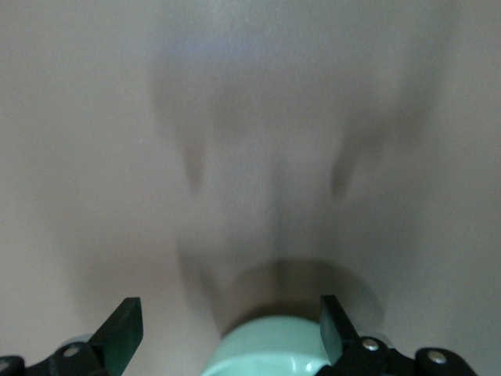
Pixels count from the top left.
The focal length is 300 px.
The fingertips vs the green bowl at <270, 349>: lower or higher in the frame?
Higher
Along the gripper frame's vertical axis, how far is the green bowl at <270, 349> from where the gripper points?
Down by 0.035 meters
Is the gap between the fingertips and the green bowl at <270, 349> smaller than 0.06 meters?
Yes
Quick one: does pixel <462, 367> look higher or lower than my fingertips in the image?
Lower
